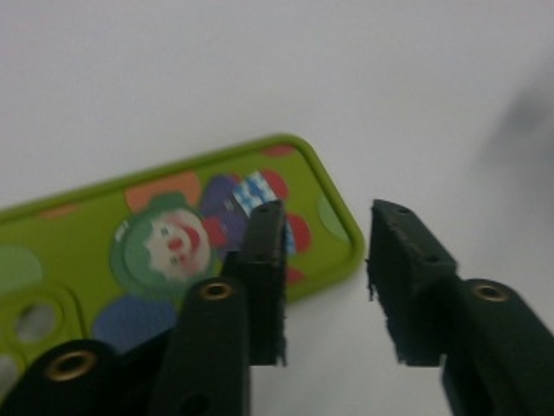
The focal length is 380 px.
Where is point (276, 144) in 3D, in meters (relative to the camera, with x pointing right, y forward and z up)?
(0.000, 0.178, 0.030)

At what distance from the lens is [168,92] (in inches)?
7.90

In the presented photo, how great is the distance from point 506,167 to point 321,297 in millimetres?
133

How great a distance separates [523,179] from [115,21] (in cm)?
24.9

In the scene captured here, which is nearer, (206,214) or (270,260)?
(270,260)

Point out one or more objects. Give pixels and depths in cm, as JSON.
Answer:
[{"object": "green phone case", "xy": [144, 252], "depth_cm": 14.8}]

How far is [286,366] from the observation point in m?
0.143

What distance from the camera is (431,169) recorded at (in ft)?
0.643

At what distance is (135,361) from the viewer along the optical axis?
0.064 metres

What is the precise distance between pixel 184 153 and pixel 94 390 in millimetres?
141

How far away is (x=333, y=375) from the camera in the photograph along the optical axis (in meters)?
0.143

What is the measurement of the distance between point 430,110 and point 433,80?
0.085ft

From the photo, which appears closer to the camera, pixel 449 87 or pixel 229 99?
pixel 229 99

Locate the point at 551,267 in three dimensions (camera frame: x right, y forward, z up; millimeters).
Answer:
(134, 176, -29)

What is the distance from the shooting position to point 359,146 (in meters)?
0.197

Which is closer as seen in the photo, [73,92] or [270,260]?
[270,260]

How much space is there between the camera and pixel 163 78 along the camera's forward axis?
0.672ft

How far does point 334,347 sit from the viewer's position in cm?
14.8
